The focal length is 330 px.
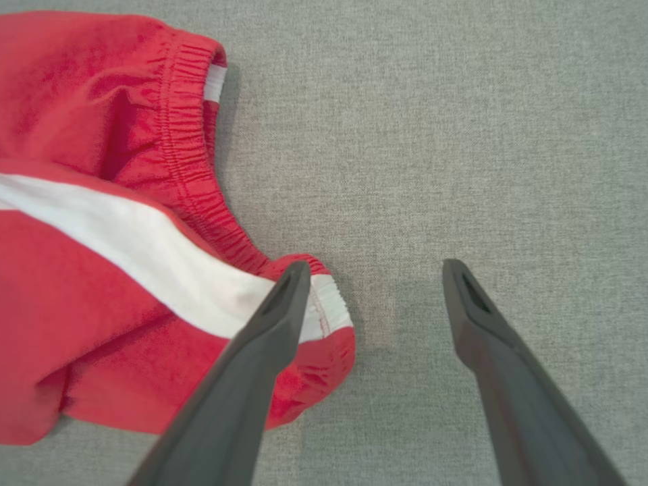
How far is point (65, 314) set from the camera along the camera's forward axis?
0.128m

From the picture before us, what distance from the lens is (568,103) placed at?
0.504 ft

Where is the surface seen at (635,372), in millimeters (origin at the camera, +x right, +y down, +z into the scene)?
(145, 61, 136)

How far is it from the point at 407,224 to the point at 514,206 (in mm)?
53

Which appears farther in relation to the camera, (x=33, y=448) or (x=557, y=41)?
(x=33, y=448)

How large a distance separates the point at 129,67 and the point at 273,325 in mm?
136

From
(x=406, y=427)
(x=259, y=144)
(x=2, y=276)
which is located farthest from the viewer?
(x=259, y=144)

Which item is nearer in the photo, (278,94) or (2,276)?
(2,276)

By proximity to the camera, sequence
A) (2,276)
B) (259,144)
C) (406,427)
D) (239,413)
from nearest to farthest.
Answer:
1. (239,413)
2. (2,276)
3. (406,427)
4. (259,144)

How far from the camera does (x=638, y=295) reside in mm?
138

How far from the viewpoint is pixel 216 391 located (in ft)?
0.214

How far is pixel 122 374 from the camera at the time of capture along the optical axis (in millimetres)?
136

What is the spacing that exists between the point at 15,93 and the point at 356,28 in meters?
0.157

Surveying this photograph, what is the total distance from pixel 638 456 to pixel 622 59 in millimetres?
198

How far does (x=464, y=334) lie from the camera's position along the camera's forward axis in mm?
81

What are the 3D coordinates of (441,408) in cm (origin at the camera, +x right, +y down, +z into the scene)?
(5.4, 7.7, 14.9)

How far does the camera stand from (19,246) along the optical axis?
0.130 m

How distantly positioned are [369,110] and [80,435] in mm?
221

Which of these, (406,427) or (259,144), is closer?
(406,427)

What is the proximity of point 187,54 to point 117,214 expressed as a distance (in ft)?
0.266

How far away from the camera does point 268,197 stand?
171 mm

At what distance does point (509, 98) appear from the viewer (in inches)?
6.24

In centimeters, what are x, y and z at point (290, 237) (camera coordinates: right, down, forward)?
(-1.6, -0.3, 16.6)
